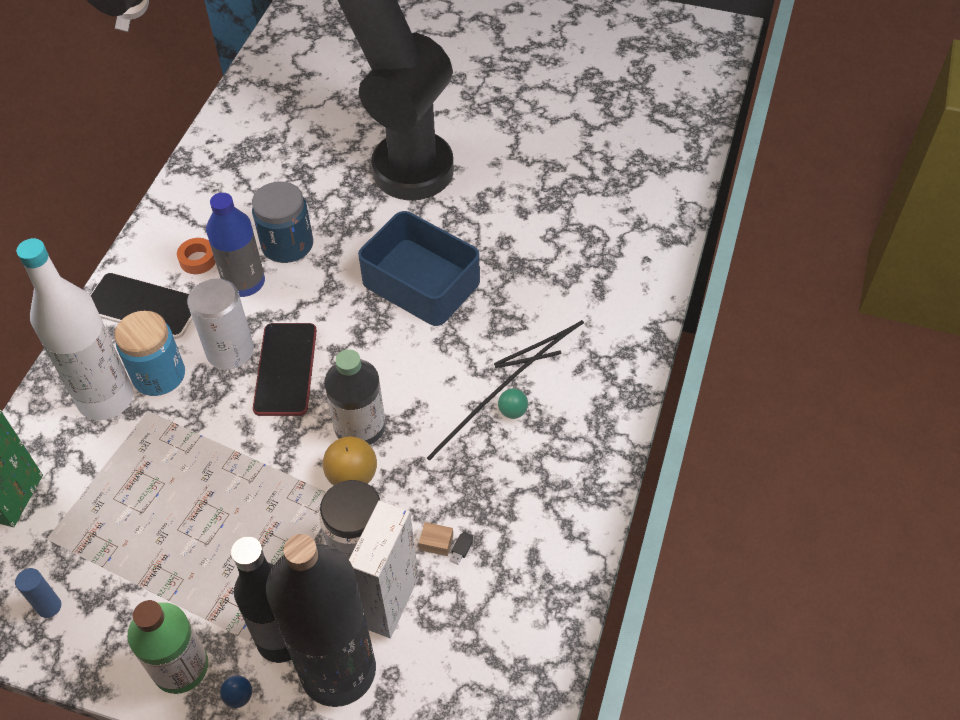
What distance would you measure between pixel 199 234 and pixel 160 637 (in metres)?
0.69

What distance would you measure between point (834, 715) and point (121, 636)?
1.43m

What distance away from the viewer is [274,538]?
140.5 cm

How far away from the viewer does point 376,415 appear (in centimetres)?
144.3

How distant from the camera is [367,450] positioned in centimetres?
141.3

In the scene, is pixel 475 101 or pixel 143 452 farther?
pixel 475 101

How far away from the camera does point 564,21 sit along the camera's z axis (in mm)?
1972

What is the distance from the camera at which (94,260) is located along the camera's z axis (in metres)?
2.86

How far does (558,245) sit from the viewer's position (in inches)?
65.97

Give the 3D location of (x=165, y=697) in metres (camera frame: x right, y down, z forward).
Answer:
(-0.356, 0.382, 1.291)

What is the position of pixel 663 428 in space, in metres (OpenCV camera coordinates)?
(0.412, 0.154, 2.558)

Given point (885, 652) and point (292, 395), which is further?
point (885, 652)

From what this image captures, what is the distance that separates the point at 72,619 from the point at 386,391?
48.0 centimetres

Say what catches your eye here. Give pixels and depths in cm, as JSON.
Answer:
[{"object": "block", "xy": [436, 539], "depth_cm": 137.9}, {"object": "phone", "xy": [285, 369], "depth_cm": 154.2}]

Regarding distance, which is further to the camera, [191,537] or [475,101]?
[475,101]

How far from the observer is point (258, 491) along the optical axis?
1443mm

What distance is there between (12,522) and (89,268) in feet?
5.09

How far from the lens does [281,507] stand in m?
1.43
